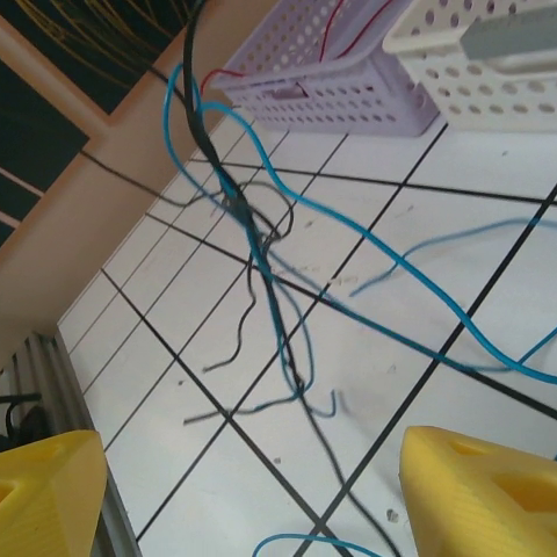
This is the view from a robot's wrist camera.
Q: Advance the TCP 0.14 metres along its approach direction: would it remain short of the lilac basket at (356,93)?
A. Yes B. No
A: A.
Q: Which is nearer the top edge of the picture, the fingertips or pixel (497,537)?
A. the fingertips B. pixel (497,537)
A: A.
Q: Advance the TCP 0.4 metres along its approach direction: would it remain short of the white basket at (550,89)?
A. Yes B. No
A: B.
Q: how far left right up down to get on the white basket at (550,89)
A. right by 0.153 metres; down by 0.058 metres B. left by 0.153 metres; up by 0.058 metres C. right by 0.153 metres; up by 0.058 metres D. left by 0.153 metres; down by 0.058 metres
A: C.
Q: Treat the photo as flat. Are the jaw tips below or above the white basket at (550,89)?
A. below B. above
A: A.
